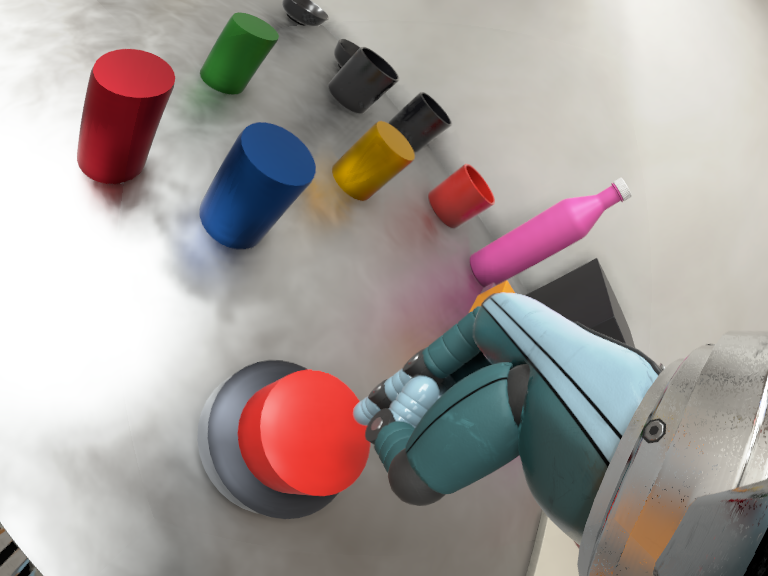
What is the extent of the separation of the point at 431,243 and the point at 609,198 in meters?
0.29

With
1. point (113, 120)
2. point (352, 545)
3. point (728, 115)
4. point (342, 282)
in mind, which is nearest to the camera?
point (113, 120)

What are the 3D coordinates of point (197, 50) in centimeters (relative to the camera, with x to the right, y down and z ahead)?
(-24.8, -31.6, 32.8)

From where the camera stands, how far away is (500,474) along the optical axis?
38.0 cm

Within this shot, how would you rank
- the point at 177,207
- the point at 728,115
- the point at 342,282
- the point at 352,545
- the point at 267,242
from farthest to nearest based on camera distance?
the point at 728,115
the point at 342,282
the point at 267,242
the point at 177,207
the point at 352,545

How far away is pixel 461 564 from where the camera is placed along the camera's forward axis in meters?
0.27

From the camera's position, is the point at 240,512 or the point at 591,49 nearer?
the point at 240,512

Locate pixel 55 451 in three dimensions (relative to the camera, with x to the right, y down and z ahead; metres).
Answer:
(-0.183, 0.091, 0.110)

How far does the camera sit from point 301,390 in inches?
6.42

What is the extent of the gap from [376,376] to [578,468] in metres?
0.27

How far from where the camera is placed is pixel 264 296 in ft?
0.88

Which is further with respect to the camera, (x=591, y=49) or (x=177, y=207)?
(x=591, y=49)

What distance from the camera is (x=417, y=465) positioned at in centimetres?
8.0

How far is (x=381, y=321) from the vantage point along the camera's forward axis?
355 millimetres

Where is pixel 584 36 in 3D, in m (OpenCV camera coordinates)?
(0.402, -0.504, 0.467)

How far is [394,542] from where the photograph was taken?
23.6cm

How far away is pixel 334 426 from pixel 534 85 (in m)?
0.71

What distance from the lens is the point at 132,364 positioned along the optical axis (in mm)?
170

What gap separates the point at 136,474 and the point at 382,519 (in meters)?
0.20

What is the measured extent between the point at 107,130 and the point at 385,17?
733 millimetres

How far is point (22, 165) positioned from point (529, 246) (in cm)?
62.1

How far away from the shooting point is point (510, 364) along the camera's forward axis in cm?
8.1

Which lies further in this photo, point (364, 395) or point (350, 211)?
point (350, 211)
